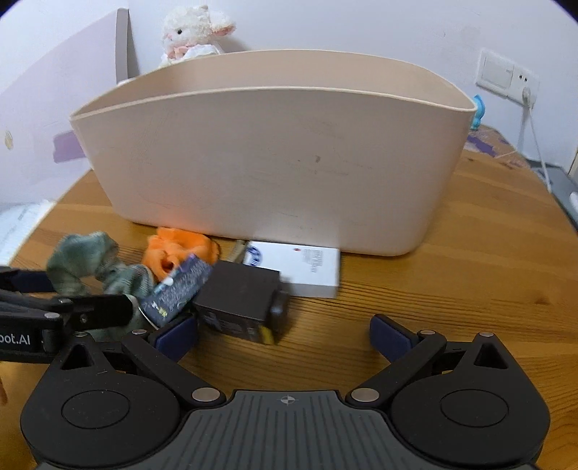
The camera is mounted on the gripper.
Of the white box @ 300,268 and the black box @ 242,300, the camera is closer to the black box.
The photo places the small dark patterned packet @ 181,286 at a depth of 5.9 in.
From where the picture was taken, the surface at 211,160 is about 5.5 in away.
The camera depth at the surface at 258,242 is 7.2 in.
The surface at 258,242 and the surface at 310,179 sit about 2.5 in from each other.
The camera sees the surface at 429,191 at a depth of 5.2 in.
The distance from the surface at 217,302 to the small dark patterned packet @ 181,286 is 1.2 in.
